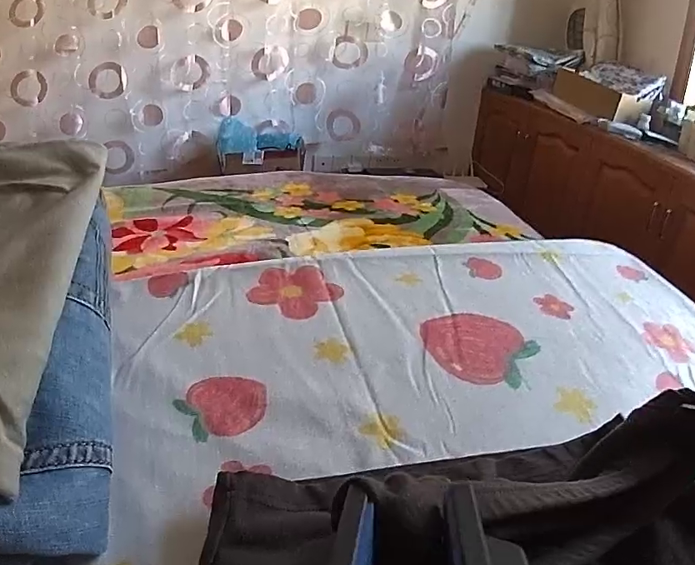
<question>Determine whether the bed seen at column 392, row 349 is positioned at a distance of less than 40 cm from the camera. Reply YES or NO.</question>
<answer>YES.</answer>
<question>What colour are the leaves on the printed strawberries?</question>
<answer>The leaves on the printed strawberries are green.</answer>
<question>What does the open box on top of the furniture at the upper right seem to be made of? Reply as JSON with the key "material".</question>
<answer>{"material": "cardboard"}</answer>
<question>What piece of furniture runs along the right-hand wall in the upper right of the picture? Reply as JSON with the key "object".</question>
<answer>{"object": "cabinet"}</answer>
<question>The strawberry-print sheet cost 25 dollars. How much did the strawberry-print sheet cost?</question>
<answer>The strawberry-print sheet cost 25 dollars.</answer>
